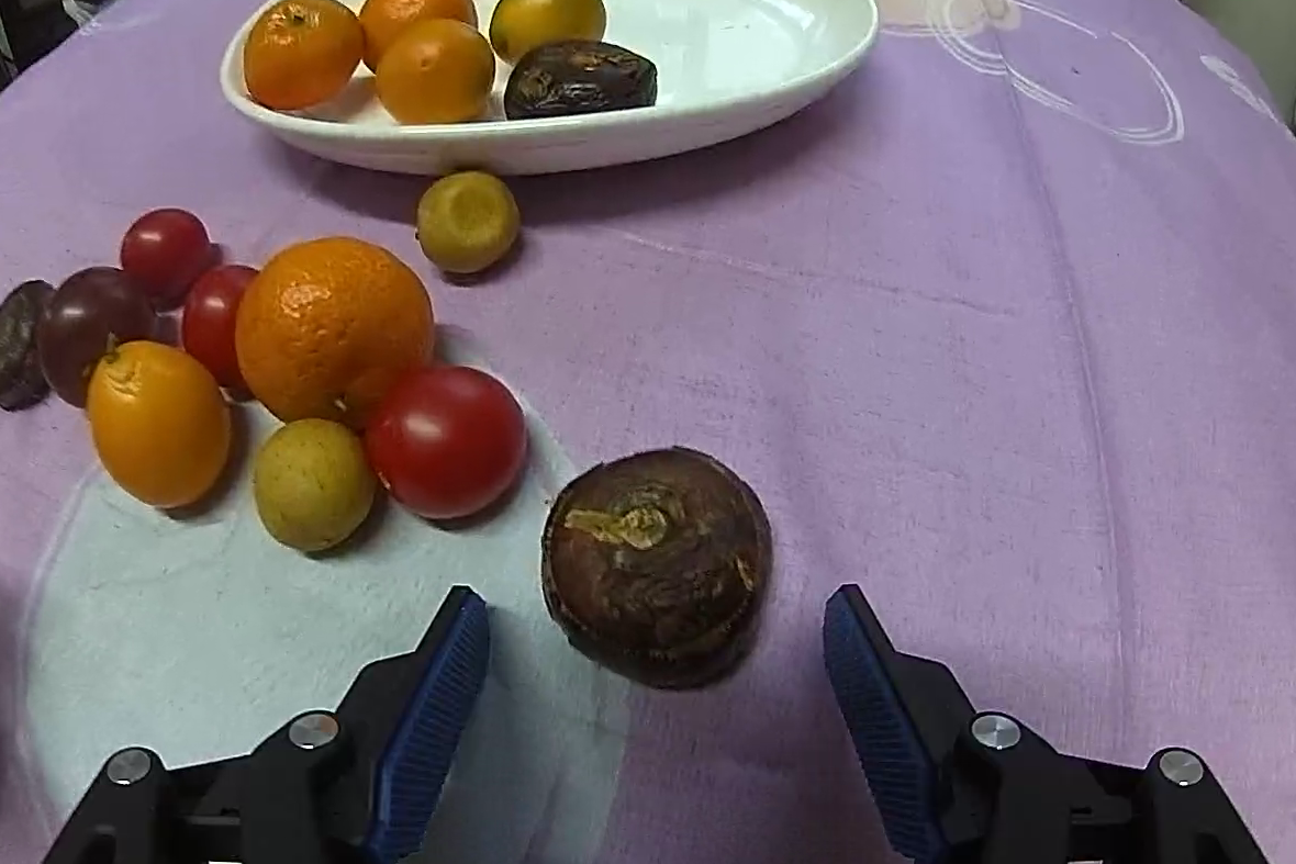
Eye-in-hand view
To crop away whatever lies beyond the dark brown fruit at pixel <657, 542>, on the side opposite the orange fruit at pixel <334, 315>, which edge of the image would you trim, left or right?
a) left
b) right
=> b
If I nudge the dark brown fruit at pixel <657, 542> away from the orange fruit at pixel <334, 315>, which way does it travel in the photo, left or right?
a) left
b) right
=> b
